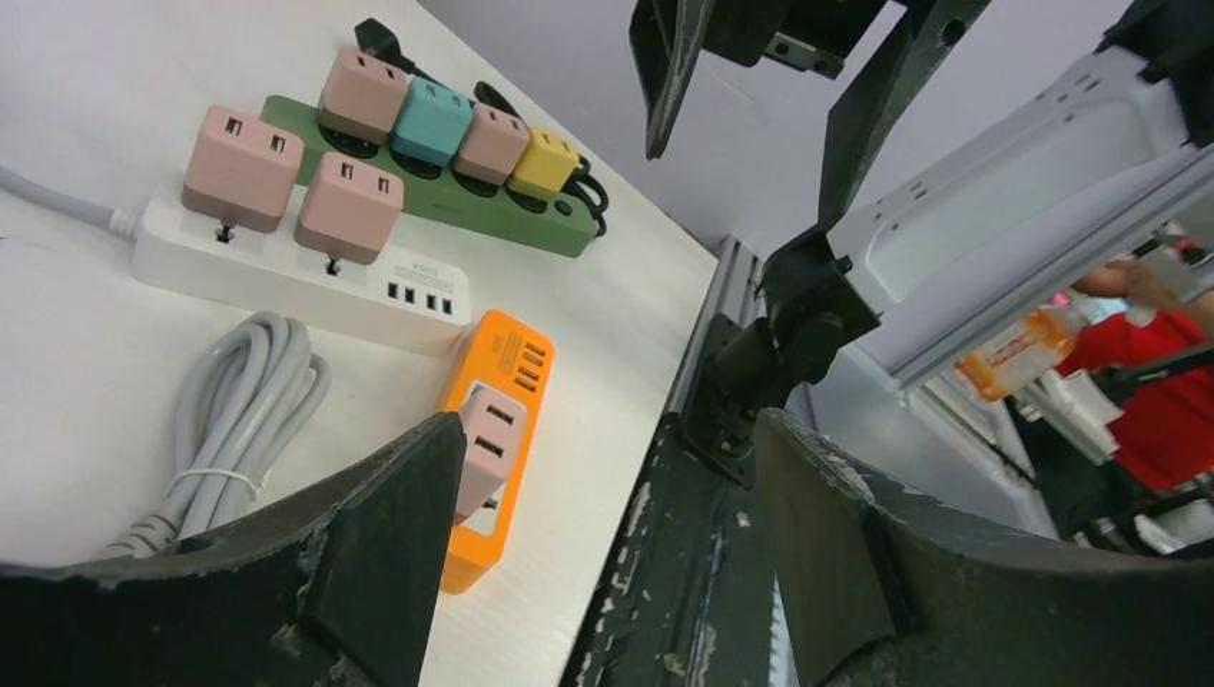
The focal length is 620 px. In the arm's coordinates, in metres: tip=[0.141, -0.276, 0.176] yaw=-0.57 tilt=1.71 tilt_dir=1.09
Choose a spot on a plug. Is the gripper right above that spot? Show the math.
Plug: at (246, 158)
Going straight down, the gripper lands at: (376, 664)
Error right in the image: about -0.132 m
Error up in the image: about 0.160 m
Image right, in the arm's axes = (cos(yaw), sin(yaw)) = (cos(-0.57), sin(-0.57)) = (0.842, -0.540)
Image up, in the arm's axes = (-sin(yaw), cos(yaw)) = (0.540, 0.842)
Move = error right * image right + error up * image up = -0.132 * (0.842, -0.540) + 0.160 * (0.540, 0.842) = (-0.025, 0.206) m
Goal = tip + move = (0.141, -0.276) + (-0.025, 0.206) = (0.116, -0.070) m
Distance to move = sqrt((-0.025)^2 + 0.206^2) = 0.208 m
Lined up (within 0.02 m)? 0.208 >= 0.02, so no
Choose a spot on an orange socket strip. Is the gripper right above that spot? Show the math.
Orange socket strip: at (503, 361)
Going straight down, the gripper lands at: (376, 664)
Error right in the image: about 0.017 m
Error up in the image: about 0.157 m
Image right, in the arm's axes = (cos(yaw), sin(yaw)) = (cos(-0.57), sin(-0.57)) = (0.842, -0.540)
Image up, in the arm's axes = (-sin(yaw), cos(yaw)) = (0.540, 0.842)
Move = error right * image right + error up * image up = 0.017 * (0.842, -0.540) + 0.157 * (0.540, 0.842) = (0.099, 0.123) m
Goal = tip + move = (0.141, -0.276) + (0.099, 0.123) = (0.240, -0.153) m
Distance to move = sqrt(0.099^2 + 0.123^2) = 0.158 m
Lined up (within 0.02 m)? 0.158 >= 0.02, so no
